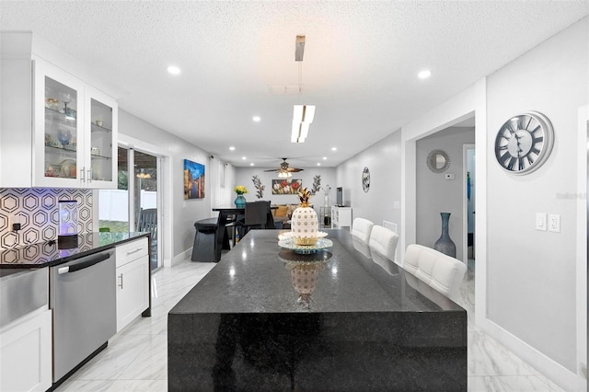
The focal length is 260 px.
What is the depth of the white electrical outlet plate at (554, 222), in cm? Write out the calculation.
Opposite edges: (554, 214), (554, 232)
Real size ≈ 12.4 cm
Apparent size = 232 - 214 = 18 px
Depth = focal length · real size / apparent size = 260 · 12.4 / 18 = 179.1 cm
